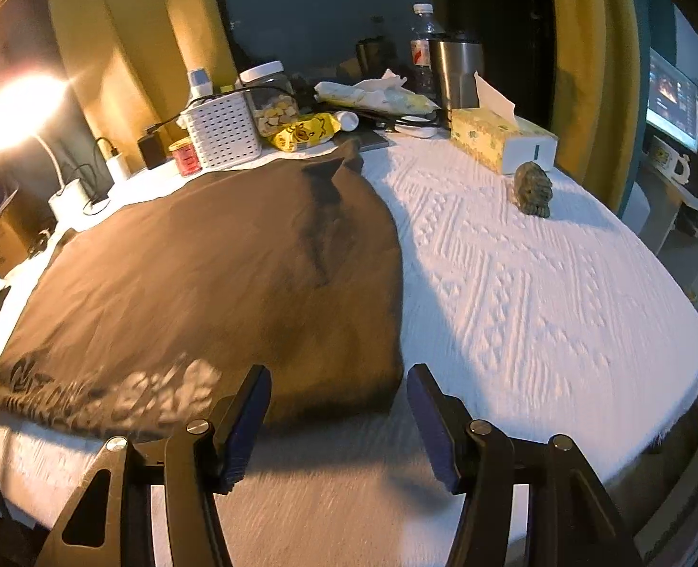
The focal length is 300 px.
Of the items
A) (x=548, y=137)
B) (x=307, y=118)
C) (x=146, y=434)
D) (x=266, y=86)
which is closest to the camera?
(x=146, y=434)

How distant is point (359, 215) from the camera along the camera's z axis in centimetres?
23.3

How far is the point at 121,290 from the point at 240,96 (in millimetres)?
303

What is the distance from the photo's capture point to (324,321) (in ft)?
0.536

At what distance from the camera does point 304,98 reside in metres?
0.384

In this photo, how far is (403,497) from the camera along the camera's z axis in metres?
0.103

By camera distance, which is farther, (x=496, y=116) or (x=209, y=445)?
(x=496, y=116)

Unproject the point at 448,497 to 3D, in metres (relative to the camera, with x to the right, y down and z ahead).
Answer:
(0.045, 0.094, 0.099)

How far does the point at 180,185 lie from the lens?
394 millimetres

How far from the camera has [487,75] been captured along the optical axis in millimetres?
320

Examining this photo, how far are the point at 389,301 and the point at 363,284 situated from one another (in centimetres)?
2.1

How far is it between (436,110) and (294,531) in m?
0.493

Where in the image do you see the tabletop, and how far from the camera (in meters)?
(524, 286), 0.178 meters

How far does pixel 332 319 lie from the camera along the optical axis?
16.5 centimetres

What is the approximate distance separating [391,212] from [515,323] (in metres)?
0.145

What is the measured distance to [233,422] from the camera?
0.248 ft

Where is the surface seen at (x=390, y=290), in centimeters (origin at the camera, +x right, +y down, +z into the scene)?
(2.5, 0.4, 17.7)

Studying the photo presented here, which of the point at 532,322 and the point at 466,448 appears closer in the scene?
the point at 466,448
